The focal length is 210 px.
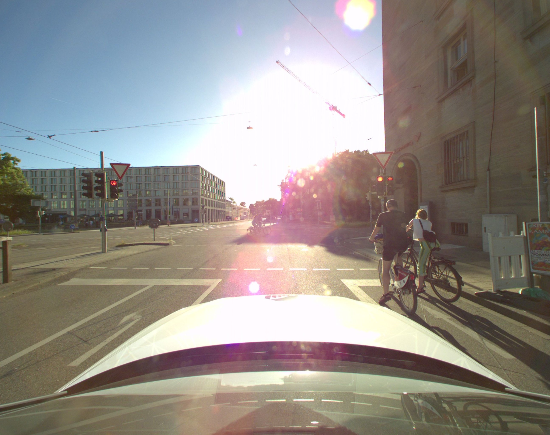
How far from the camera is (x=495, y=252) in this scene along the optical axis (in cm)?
367

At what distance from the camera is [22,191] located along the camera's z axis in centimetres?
3663

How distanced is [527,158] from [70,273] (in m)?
13.7

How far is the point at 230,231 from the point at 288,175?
106 feet

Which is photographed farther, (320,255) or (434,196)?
(434,196)

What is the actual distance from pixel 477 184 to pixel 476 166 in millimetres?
647

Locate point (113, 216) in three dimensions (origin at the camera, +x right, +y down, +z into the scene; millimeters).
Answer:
(-63393, -48, 78905)

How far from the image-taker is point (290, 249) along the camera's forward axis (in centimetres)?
1009

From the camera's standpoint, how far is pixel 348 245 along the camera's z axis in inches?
445

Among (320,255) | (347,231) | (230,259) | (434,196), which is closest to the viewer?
(230,259)

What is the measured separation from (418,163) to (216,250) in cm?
1135

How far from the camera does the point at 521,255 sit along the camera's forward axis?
12.1 feet

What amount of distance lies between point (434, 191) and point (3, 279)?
15.5 meters

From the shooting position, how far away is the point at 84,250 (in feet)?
34.9

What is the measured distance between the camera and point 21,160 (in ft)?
140

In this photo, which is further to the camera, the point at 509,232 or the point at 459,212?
the point at 459,212

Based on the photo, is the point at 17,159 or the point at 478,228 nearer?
the point at 478,228

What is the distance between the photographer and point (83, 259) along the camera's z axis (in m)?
7.67

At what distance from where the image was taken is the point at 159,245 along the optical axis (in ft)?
37.6

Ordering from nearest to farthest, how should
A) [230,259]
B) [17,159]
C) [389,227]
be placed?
1. [389,227]
2. [230,259]
3. [17,159]

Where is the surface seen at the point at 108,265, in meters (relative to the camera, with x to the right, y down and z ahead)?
(-5.67, 1.62, 6.86)

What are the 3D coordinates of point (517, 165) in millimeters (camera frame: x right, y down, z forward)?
(7443, -1557, 6422)

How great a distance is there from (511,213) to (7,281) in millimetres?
14096
